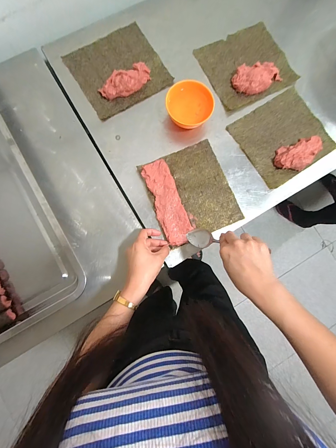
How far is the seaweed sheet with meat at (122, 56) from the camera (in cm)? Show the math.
Edges: (81, 90), (154, 51)
Actual span ≈ 19.4 cm
Apparent span = √((154 − 81)² + (90 − 51)²) = 83 px
Focal length ≈ 220 px
Distance = focal length × actual span / apparent span = 220 × 19.4 / 83 = 51.4 cm
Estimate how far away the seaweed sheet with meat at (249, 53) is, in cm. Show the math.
Edges: (211, 85), (283, 51)
Actual span ≈ 19.4 cm
Apparent span = √((283 − 211)² + (85 − 51)²) = 80 px
Distance = focal length × actual span / apparent span = 220 × 19.4 / 80 = 53.4 cm
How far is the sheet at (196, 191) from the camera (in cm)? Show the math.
Edges: (183, 149), (220, 228)
Actual span ≈ 19.6 cm
Apparent span = √((220 − 183)² + (228 − 149)²) = 87 px
Distance = focal length × actual span / apparent span = 220 × 19.6 / 87 = 49.6 cm
